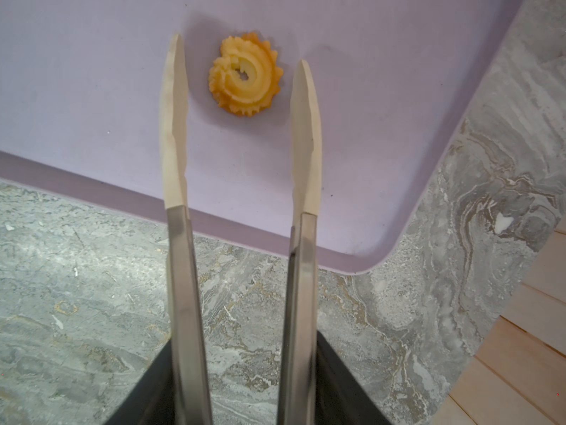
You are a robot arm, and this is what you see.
Q: How far away from the viewer does the lilac tray at (32, 92) sit?
A: around 107 mm
Q: Which one is more distant from the lens: the single yellow swirl cookie at (245, 75) or the surface at (134, 360)?
A: the surface at (134, 360)
Q: Do you think the surface at (157, 292) or the surface at (511, 392) is closer to the camera?
A: the surface at (157, 292)
Q: Distance, the surface at (198, 99) to the single yellow swirl cookie at (245, 75)?
A: around 30 mm
Q: The surface at (198, 99) or the surface at (224, 304): which one is farther away from the camera?
A: the surface at (224, 304)
Q: Camera distance of the surface at (227, 374)?
A: around 210 mm
Q: What's the camera depth reading for the surface at (390, 202)?
A: around 200 mm
Q: Taking depth into account, what's the distance between the surface at (511, 392) and the surface at (224, 304)?
A: around 382 mm
